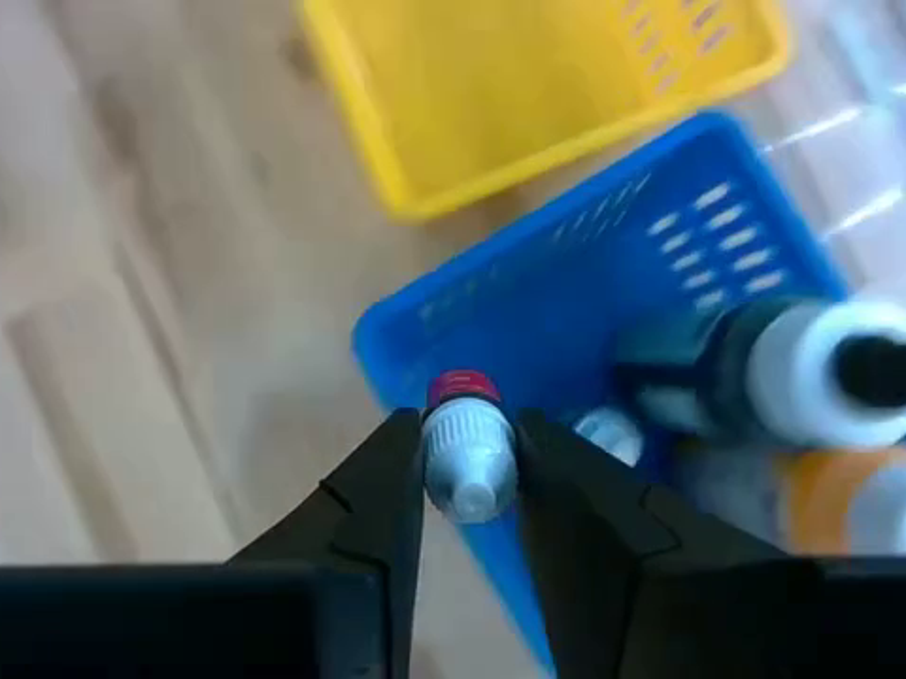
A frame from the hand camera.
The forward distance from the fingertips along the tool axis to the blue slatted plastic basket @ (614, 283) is 10 cm.
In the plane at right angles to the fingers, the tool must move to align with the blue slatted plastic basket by 5 cm right and 0 cm up.
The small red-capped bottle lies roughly 2 cm from the fingertips.
